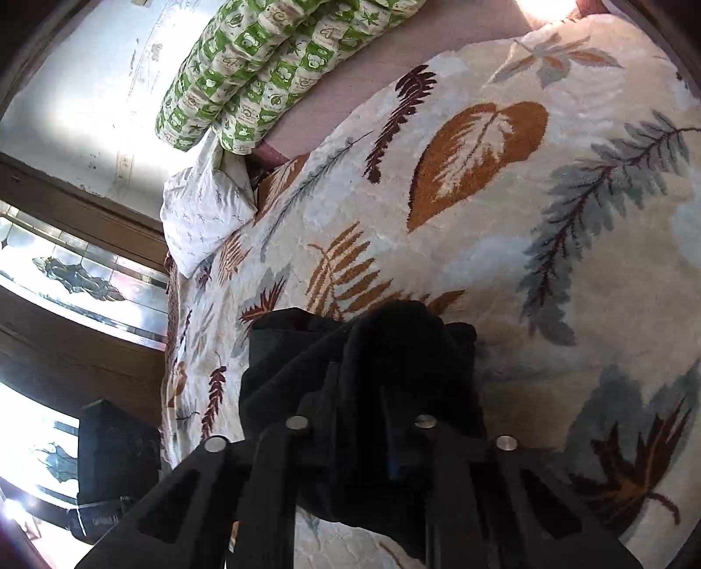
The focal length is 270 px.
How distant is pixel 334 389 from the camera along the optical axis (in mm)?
99

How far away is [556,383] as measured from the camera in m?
0.109

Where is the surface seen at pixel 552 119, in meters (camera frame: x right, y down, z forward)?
(0.160, -0.150, 0.139)

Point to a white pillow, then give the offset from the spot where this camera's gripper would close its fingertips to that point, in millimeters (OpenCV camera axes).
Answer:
(202, 210), offset (-342, -235, 367)

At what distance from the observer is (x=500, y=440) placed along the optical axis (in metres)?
0.067

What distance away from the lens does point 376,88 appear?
32.8 cm

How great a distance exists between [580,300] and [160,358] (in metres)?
1.366

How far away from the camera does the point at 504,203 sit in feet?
0.529

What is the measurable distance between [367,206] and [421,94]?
18.9 centimetres

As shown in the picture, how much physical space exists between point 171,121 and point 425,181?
40.9cm

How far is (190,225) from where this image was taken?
0.527 metres

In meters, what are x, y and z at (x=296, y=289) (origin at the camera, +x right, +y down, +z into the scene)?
(-0.071, -0.014, 0.307)

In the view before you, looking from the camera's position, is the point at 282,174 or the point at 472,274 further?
the point at 282,174

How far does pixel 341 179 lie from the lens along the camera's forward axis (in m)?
0.321

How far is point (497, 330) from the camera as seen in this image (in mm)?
144

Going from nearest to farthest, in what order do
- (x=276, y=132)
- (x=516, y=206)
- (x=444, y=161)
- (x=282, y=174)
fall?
(x=516, y=206) < (x=444, y=161) < (x=276, y=132) < (x=282, y=174)

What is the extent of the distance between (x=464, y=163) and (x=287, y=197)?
322 mm

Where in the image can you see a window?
(74,272)

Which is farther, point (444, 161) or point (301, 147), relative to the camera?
point (301, 147)
